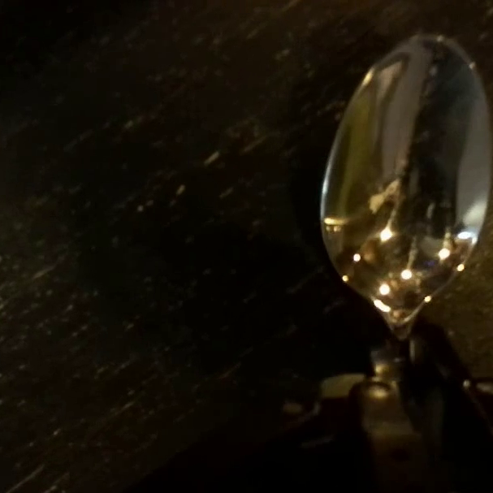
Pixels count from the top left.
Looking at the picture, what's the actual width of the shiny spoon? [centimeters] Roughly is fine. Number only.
4
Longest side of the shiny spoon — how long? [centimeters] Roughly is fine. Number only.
7
